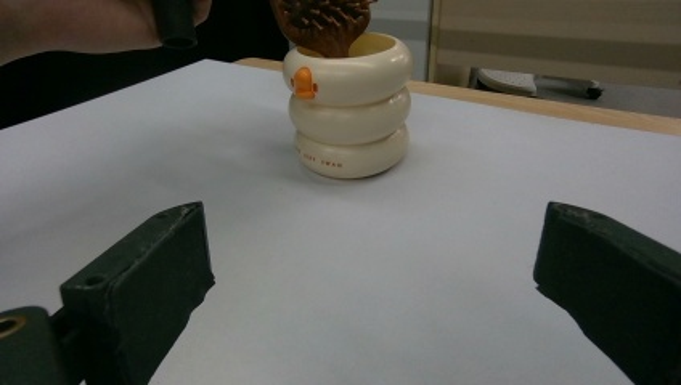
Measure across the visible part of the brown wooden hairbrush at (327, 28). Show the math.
Real span ≈ 6.7 cm
Edges: (281, 28), (365, 28)
Span in the image = 365 - 281 = 84 px
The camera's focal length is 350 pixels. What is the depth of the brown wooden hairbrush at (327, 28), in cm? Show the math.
Distance from the camera = focal length * real span / span in the image = 350 * 6.7 / 84 = 27.9 cm
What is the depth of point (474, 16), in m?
1.292
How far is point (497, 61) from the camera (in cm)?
134.4
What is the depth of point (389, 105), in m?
0.268
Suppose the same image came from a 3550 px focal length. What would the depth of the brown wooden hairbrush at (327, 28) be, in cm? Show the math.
Distance from the camera = focal length * real span / span in the image = 3550 * 6.7 / 84 = 283.2 cm
